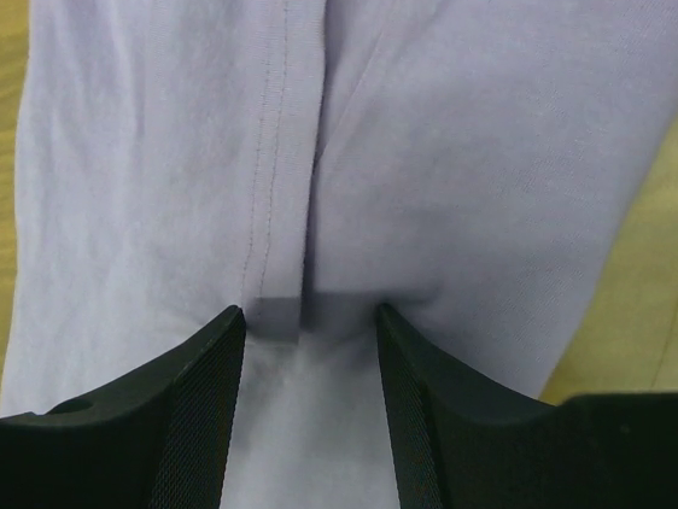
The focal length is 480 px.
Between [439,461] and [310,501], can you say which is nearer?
[439,461]

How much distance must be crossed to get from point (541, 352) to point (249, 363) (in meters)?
0.10

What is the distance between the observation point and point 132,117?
17.7 centimetres

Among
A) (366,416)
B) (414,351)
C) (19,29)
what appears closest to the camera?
(414,351)

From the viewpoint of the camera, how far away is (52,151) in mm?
193

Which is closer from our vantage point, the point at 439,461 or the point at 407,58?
the point at 439,461

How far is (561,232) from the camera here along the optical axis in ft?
0.43

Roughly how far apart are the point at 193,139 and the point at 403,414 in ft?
0.39

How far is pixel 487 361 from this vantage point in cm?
14.4

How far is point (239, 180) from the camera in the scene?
6.26 inches

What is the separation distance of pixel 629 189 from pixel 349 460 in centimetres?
11.8

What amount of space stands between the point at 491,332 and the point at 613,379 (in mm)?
35

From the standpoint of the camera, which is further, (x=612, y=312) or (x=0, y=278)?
(x=0, y=278)

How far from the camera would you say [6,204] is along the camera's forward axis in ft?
0.69

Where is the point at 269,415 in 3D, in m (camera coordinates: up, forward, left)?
(-0.057, 0.169, 0.025)

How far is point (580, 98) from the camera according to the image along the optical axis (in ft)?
0.41

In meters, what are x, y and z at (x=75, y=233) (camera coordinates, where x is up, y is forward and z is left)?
(0.009, 0.197, 0.111)

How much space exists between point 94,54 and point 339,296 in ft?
0.44

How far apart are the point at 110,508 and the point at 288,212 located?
4.06 inches

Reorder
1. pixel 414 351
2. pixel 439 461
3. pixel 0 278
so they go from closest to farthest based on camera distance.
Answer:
pixel 439 461 < pixel 414 351 < pixel 0 278

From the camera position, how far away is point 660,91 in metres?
0.12

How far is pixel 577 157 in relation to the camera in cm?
12.7

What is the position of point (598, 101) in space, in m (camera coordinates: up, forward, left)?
(0.039, 0.123, -0.067)
